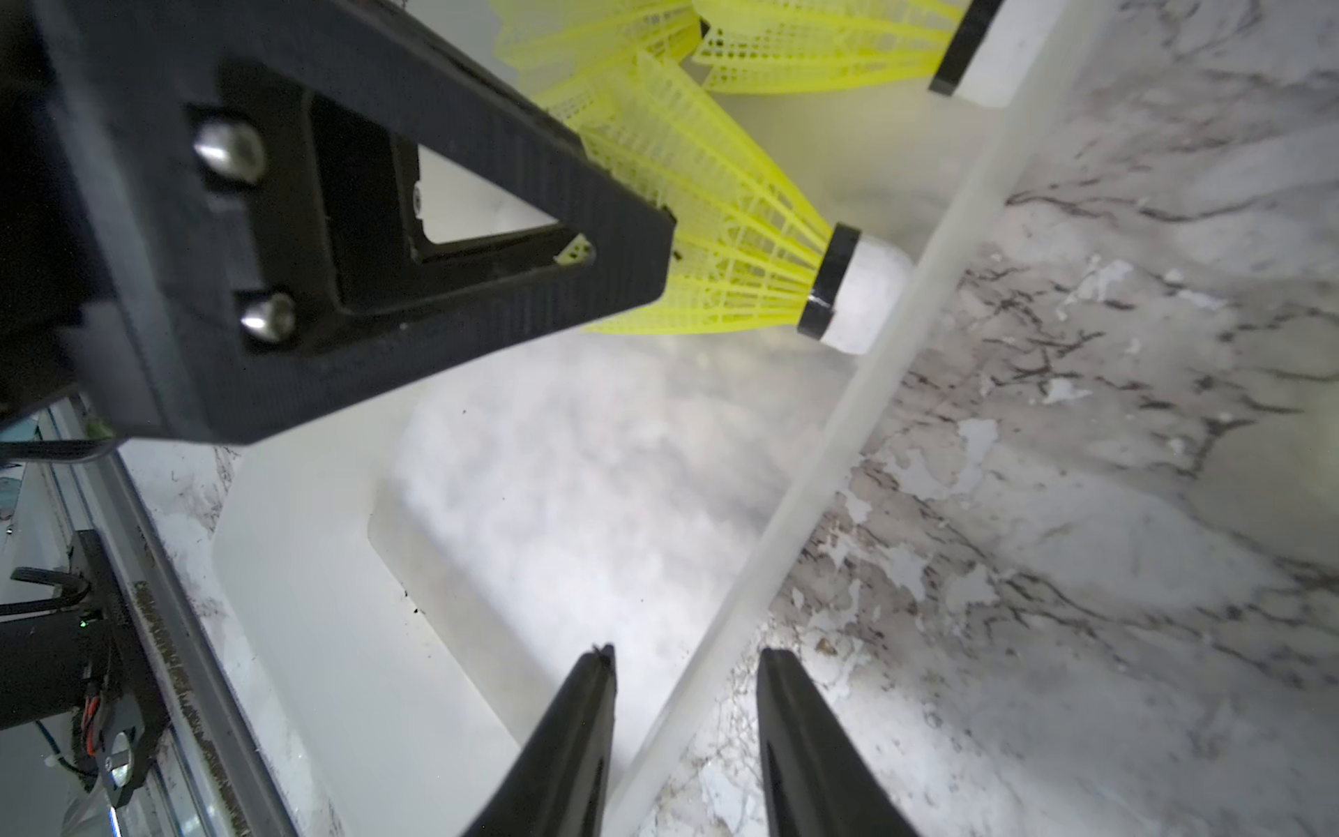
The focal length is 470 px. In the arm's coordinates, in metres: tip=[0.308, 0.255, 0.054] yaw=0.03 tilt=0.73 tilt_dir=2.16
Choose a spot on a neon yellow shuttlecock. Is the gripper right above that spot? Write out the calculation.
Neon yellow shuttlecock: pixel (774, 44)
Spot straight below the gripper: (737, 629)
Offset right in the picture ≈ 0.021 m
Offset up in the picture ≈ 0.133 m
Picture right, in the arm's axes = (cos(yaw), sin(yaw)) = (cos(0.03), sin(0.03)) = (1.000, 0.030)
Picture up, in the arm's axes = (-sin(yaw), cos(yaw)) = (-0.030, 1.000)
Move = offset right × picture right + offset up × picture up = 0.021 × (1.000, 0.030) + 0.133 × (-0.030, 1.000) = (0.017, 0.134) m
Goal = tip + move = (0.308, 0.255) + (0.017, 0.134) = (0.325, 0.389) m
Length of the move = √(0.017² + 0.134²) = 0.135 m
Lined up (within 0.02 m)? 0.135 ≥ 0.02, so no
